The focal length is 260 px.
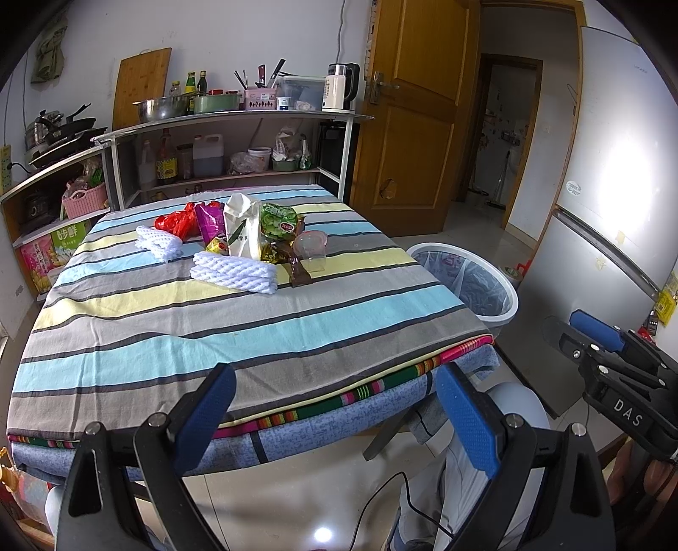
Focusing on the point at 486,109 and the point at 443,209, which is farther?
the point at 486,109

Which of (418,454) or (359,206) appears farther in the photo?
(359,206)

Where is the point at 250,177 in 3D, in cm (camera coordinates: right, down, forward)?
(-43.9, -58.8, 120.9)

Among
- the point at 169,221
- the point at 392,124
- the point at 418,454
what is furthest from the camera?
the point at 392,124

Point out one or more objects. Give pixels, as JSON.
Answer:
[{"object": "clear plastic cup", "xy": [312, 248]}]

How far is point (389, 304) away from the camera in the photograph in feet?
0.95

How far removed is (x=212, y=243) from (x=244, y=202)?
0.08m

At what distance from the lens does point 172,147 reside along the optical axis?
3.082 feet

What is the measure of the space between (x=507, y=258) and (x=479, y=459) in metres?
2.09

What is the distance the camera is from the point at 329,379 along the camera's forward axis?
0.20 metres

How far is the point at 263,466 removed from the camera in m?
0.53

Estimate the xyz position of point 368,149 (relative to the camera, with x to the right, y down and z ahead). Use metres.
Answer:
(0.171, -0.720, 1.186)

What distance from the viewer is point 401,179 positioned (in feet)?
4.52

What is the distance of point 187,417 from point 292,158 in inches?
53.90

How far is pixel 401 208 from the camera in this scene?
4.933 feet

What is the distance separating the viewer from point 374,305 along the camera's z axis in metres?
0.28

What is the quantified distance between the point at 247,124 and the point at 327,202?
1030 millimetres

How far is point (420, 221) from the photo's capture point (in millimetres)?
1630
